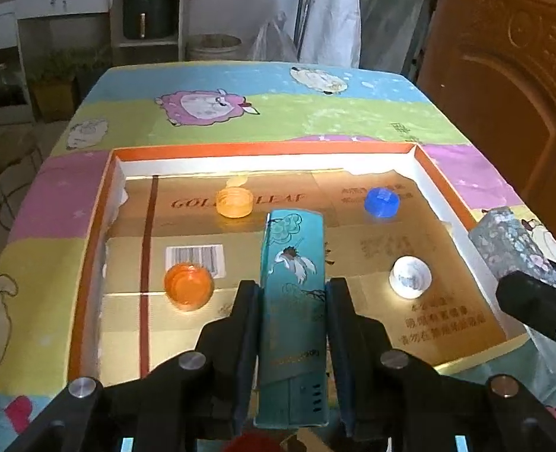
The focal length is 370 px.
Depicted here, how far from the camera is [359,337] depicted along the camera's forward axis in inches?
3.48

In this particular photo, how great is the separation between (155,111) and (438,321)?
38.1 centimetres

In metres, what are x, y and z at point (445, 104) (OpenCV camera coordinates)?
(0.485, -0.345, 0.932)

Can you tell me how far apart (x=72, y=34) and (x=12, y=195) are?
0.92 meters

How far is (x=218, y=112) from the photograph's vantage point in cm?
42.7

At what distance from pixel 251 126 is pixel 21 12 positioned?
156.5cm

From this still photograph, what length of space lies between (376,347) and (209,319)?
0.509 feet

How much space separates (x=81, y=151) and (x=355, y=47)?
1275mm

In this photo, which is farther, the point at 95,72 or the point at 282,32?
the point at 95,72

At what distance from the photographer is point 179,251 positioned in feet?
0.83

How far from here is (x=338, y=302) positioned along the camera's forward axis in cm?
10.5

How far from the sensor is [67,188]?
0.30 m

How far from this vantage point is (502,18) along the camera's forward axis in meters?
0.63

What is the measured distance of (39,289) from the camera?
218 millimetres

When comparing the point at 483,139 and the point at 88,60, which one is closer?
the point at 483,139

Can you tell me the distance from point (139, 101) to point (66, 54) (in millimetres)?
1589

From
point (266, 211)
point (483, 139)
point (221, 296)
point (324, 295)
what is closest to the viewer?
point (324, 295)

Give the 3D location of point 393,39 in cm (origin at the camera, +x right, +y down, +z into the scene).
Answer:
(47.9, -77.5, 132.7)

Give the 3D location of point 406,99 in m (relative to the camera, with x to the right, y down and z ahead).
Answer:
(0.203, -0.197, 0.525)

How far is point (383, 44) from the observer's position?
1.40 m

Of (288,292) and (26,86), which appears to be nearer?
(288,292)

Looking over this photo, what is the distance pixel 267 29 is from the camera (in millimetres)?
1189

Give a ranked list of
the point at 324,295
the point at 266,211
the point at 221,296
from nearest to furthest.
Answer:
1. the point at 324,295
2. the point at 221,296
3. the point at 266,211
